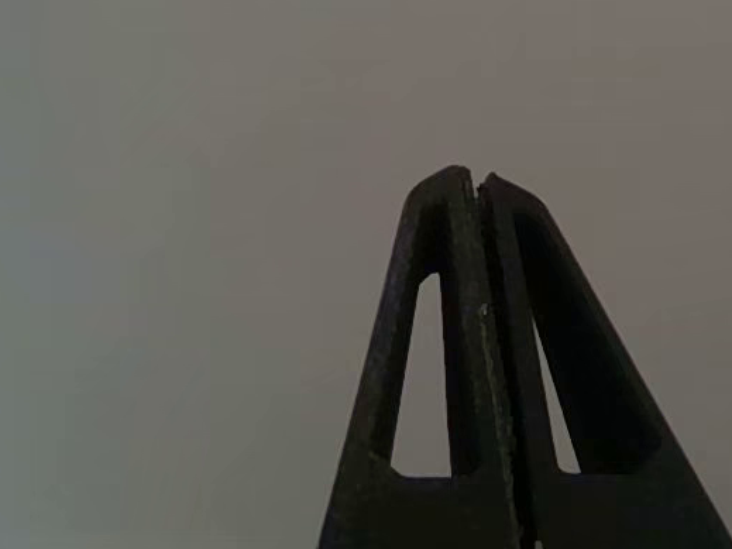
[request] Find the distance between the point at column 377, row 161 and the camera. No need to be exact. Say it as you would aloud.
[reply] fifty-two centimetres
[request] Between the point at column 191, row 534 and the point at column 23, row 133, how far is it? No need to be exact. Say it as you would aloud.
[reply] forty centimetres
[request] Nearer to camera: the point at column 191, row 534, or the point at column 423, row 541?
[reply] the point at column 423, row 541
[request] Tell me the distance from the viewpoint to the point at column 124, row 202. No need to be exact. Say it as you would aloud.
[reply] fifty-six centimetres
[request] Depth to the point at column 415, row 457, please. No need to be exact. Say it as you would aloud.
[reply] sixty-eight centimetres
